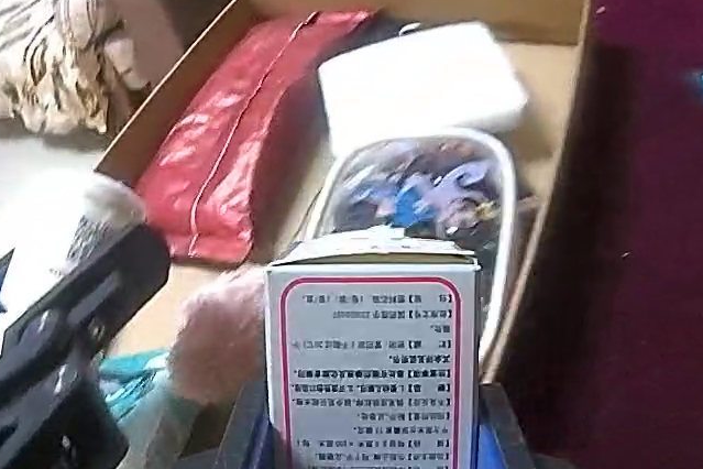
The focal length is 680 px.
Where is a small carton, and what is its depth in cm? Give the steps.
Location: (373, 380)
Endpoints: (266, 375), (478, 377)
Size in the image = sqrt((478 - 266)^2 + (377 - 375)^2) = 212 px
Physical size: about 3.4 cm
Depth = focal length * physical size / size in the image = 680 * 3.4 / 212 = 10.9 cm
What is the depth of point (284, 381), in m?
0.10
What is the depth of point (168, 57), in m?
1.44
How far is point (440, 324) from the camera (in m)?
0.10
